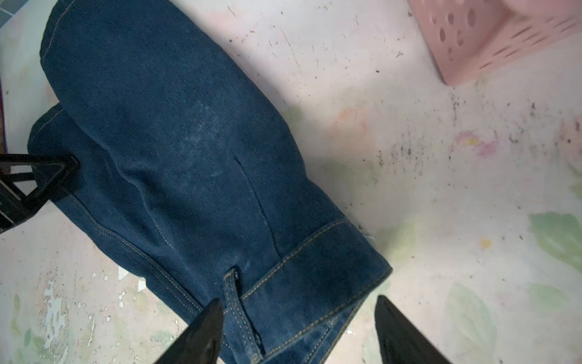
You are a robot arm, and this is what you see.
- how far should the hand go to the side and up or down to be in front of the pink perforated basket at (x=479, y=34)
a: right 4 inches, up 4 inches
b: right 4 inches, down 4 inches
c: left 4 inches, down 4 inches
d: left 4 inches, up 4 inches
- a
- So is the denim at (x=191, y=195) left of the fingers, or right of them?
a: right
b: left
- b
- How far away along the pointing direction is the pink perforated basket at (x=479, y=34) from the gripper fingertips?
a: 2 inches
b: 3 inches
- b
- In gripper-forward terms, how far away is the denim at (x=191, y=195) from the tips?
a: 4 inches
b: 18 inches
c: 2 inches
d: 9 inches
- a
